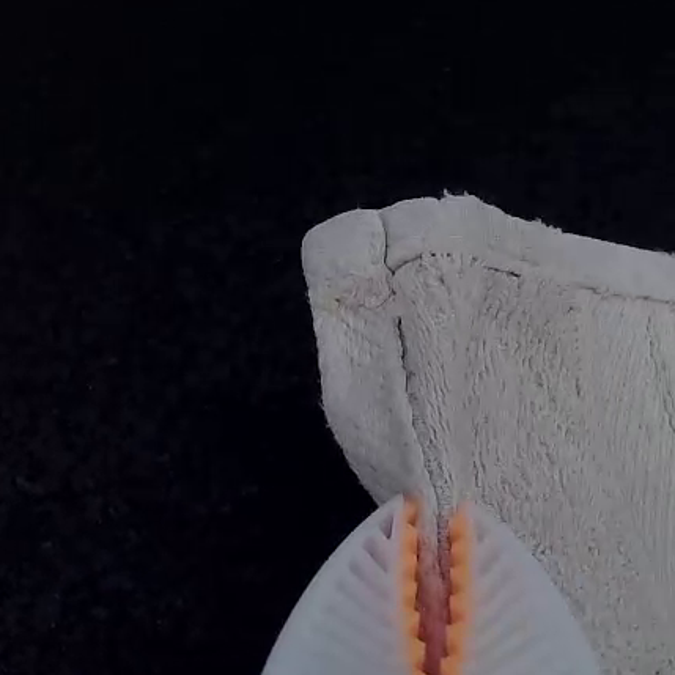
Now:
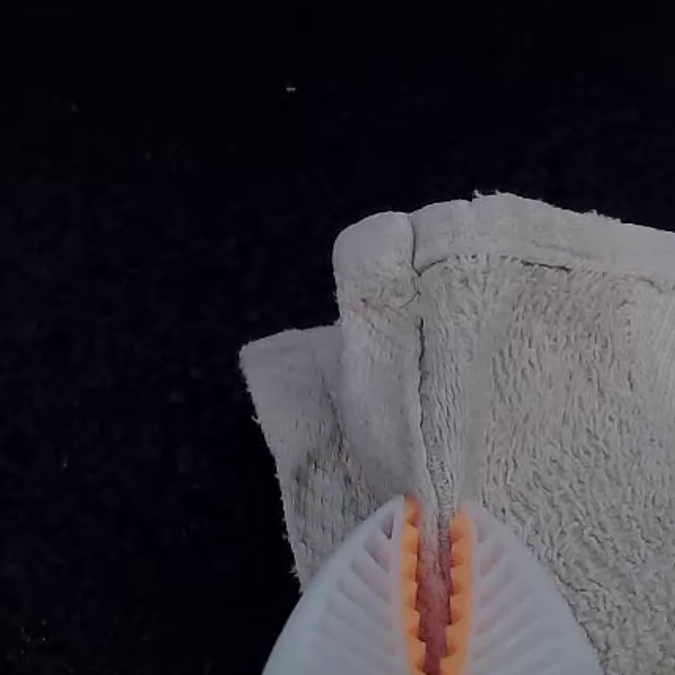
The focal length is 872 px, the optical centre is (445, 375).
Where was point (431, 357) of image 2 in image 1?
moved
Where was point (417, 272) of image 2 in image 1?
moved
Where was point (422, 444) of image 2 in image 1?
moved
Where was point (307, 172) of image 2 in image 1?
out of view
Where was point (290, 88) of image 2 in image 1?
out of view
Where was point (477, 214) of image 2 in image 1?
moved
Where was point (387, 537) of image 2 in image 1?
moved
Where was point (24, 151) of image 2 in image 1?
out of view
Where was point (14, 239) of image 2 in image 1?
out of view
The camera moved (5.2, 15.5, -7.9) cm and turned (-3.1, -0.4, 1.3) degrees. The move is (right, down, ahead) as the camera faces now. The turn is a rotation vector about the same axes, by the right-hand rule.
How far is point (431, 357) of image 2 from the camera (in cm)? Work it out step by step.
In image 1: it moved, so can't triangulate
Depth by eye ≈ 14.3 cm
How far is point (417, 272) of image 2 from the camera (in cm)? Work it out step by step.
In image 1: it moved, so can't triangulate
Depth by eye ≈ 14.9 cm
